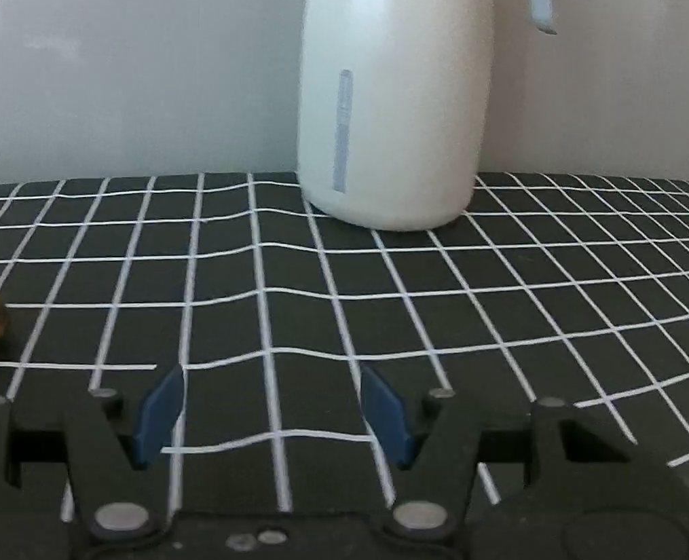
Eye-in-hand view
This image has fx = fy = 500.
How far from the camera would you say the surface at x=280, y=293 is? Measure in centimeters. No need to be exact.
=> 25
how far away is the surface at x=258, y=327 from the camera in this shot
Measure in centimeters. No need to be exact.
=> 23
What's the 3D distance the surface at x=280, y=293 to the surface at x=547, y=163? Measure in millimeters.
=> 330
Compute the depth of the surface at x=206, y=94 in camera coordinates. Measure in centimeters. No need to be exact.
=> 37
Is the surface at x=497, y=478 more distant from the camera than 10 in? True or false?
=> False.
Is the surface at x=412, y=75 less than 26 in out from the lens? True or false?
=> True.
